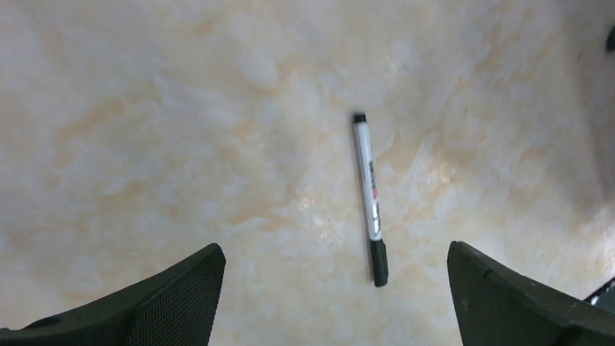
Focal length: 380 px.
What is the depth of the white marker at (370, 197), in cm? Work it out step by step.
True span ≈ 14.3 cm
Edges: (360, 113), (382, 285)
Span in the image = √((382 − 360)² + (285 − 113)²) = 173 px
Depth = focal length × true span / span in the image = 380 × 14.3 / 173 = 31.4 cm
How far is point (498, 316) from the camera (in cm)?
10.1
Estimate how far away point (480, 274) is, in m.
0.11
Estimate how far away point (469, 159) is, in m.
0.33
